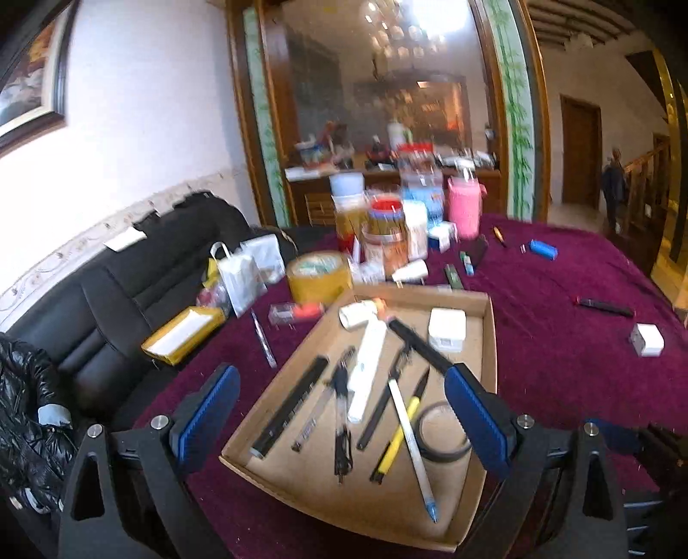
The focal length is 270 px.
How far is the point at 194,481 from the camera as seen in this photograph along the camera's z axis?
0.184 m

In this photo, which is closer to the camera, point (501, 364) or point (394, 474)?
point (394, 474)

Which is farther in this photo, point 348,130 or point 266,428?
point 348,130

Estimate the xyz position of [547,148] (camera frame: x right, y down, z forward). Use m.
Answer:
(1.047, -0.721, 0.897)

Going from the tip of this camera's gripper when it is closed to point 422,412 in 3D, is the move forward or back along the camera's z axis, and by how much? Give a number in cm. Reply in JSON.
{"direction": "forward", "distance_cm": 9.7}

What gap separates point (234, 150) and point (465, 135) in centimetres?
155.1

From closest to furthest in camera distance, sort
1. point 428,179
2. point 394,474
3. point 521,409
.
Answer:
point 394,474 < point 521,409 < point 428,179

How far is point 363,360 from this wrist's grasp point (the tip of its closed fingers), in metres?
0.176

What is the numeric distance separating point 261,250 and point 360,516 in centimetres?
114.8

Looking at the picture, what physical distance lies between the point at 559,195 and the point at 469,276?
4848 millimetres

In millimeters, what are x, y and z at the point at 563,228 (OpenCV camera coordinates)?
(681, -189, 585)

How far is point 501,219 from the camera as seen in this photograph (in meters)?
0.688

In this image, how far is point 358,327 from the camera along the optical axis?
0.367 metres

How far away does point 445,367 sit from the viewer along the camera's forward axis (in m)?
0.266

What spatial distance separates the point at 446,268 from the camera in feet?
1.524

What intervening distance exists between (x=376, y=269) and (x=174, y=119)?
1619 mm

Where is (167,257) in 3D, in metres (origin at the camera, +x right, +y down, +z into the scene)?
(-0.805, -0.145, 1.017)

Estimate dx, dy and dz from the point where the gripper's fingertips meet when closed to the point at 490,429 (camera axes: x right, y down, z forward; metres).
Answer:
(0.046, 0.009, -0.066)

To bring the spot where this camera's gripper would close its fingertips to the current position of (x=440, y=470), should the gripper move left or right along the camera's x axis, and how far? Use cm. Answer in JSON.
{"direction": "right", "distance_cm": 8.5}

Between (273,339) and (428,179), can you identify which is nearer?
(273,339)

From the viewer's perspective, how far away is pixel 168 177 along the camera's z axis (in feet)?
3.928

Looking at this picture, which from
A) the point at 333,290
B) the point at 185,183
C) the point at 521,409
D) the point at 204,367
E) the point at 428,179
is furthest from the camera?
the point at 185,183

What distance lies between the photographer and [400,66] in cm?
103.7

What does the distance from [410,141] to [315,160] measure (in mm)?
543

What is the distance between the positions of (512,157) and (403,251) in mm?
1235

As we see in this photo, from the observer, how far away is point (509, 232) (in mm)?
600

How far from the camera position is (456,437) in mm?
202
